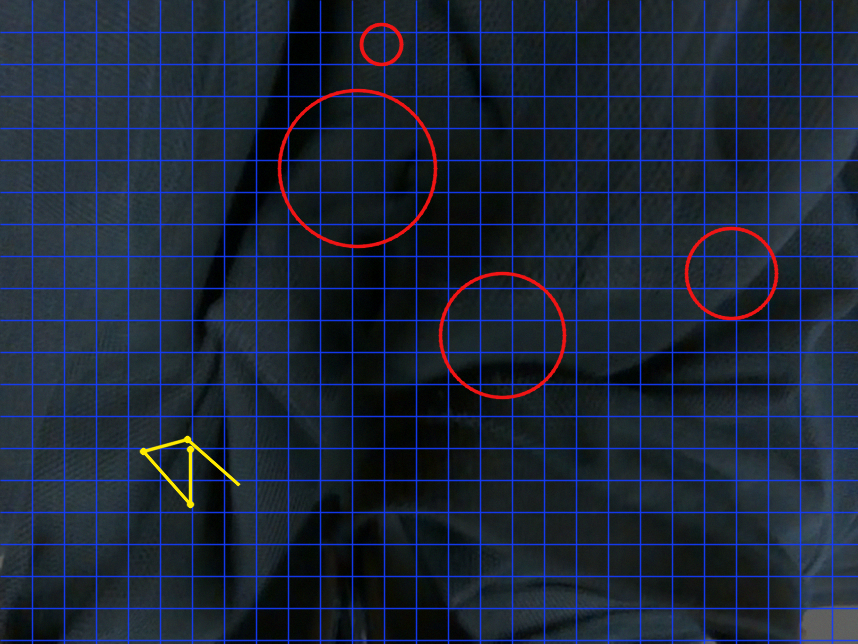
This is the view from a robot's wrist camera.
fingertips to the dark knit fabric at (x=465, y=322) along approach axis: 0.019 m
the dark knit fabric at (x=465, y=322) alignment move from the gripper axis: right 0.019 m, then up 0.029 m
